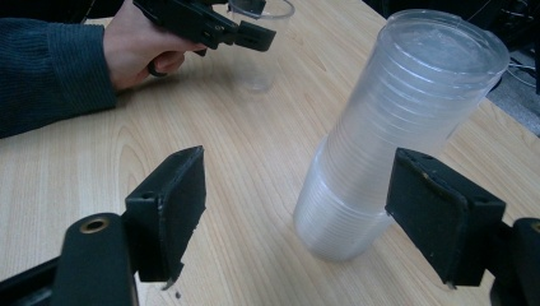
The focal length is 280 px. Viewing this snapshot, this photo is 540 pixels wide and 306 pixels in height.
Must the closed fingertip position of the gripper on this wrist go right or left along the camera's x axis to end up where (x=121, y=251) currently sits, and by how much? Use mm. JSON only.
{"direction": "left", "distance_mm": 39}

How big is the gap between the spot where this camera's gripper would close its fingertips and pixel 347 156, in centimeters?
5.3

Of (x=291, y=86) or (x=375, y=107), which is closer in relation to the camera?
(x=375, y=107)

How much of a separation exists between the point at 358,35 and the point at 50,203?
0.48 meters

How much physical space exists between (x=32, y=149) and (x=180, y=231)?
292 mm

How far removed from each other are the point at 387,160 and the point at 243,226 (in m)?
0.15

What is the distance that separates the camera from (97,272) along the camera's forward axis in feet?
0.17

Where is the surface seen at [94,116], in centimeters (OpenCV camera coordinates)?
(-19.6, -4.0, 30.9)

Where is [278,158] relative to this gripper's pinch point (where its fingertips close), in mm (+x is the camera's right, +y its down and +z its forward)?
(1, 0, 184)

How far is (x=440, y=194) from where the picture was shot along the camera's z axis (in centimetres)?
7.3

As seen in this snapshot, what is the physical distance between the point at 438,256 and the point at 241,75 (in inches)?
12.31

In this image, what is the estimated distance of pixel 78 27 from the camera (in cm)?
27.3

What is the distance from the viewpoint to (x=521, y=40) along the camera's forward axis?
149.0 cm

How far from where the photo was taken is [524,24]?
1379mm

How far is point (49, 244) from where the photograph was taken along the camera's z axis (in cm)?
22.4

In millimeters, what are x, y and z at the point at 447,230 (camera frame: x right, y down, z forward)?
(46, 20, 70)

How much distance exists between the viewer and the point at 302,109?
13.65 inches

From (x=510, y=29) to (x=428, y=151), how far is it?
180.4cm

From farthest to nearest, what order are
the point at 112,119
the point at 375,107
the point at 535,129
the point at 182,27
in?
the point at 535,129
the point at 112,119
the point at 182,27
the point at 375,107

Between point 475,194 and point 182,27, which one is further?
point 182,27

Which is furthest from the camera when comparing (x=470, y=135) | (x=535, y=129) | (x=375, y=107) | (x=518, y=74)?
(x=518, y=74)

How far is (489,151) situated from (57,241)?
458 mm

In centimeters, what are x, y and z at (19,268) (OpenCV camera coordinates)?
(-19.2, 8.9, 21.2)

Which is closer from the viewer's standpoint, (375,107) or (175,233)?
(175,233)

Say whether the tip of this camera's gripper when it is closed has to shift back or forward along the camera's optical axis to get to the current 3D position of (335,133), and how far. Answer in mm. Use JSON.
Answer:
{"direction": "forward", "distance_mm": 50}

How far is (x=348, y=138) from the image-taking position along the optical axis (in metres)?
0.15

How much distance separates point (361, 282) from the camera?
0.744 feet
